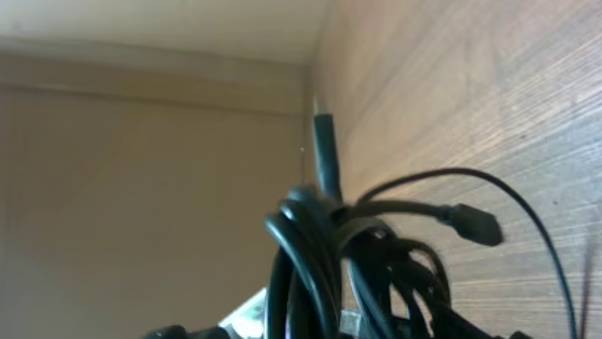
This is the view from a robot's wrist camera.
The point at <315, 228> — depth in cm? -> The camera is 9 cm from the point at <315, 228>.
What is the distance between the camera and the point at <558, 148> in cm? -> About 27 cm from the camera.
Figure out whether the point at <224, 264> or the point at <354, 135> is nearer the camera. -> The point at <354, 135>, it seems.
